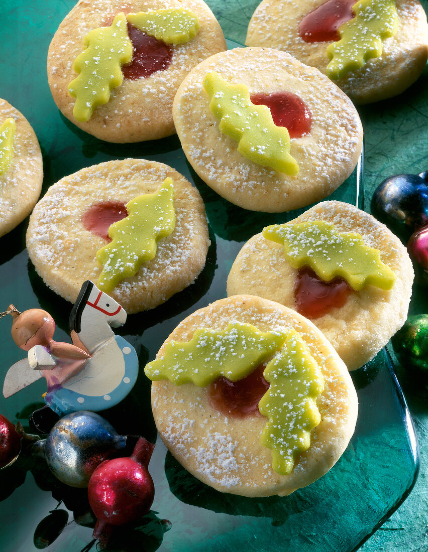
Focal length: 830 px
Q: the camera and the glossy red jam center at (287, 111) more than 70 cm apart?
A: no
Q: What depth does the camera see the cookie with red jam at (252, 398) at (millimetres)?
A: 253 mm
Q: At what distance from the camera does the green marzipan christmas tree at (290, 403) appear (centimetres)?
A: 23.8 cm
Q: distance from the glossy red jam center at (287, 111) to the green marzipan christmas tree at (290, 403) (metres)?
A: 0.123 m
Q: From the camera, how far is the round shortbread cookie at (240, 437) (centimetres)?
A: 24.8 cm
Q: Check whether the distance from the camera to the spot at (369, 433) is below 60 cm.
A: yes
